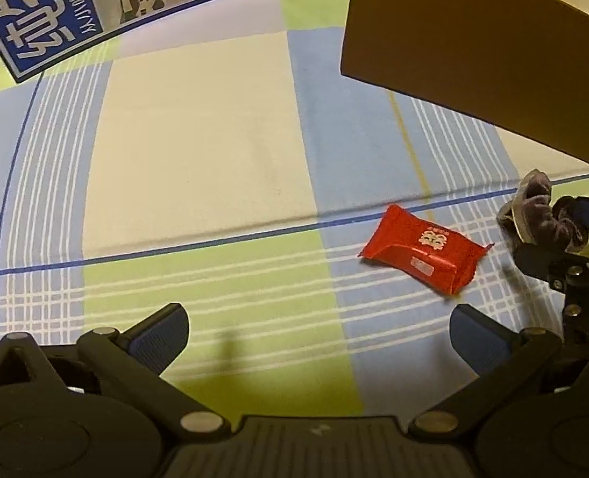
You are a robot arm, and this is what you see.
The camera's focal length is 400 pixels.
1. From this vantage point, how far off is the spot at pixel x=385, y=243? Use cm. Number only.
21.2
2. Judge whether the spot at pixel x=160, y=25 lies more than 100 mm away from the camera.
yes
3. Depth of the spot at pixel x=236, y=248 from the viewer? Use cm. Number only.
22.5
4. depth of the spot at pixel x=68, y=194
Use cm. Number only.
23.4
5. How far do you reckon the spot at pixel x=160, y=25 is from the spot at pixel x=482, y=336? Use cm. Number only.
32.8
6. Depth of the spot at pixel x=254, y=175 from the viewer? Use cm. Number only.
24.2
